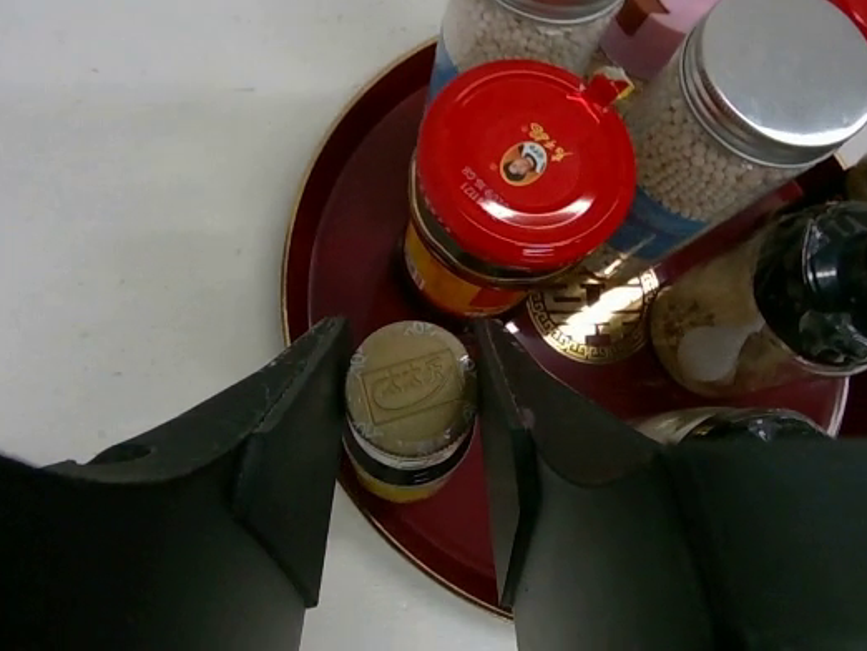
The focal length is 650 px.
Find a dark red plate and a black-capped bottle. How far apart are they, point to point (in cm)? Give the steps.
Dark red plate: at (341, 264), depth ≈ 31.4 cm
Black-capped bottle: at (832, 293), depth ≈ 21.7 cm
Difference in the image plane ≈ 17.9 cm
Depth difference = 31.4 - 21.7 = 9.7 cm
Straight-line distance = √(difference in the image plane² + depth difference²) = √(17.9² + 9.7²) = 20.4 cm
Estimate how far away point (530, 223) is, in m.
0.183
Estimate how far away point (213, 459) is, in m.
0.069
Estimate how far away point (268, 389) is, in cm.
9.8
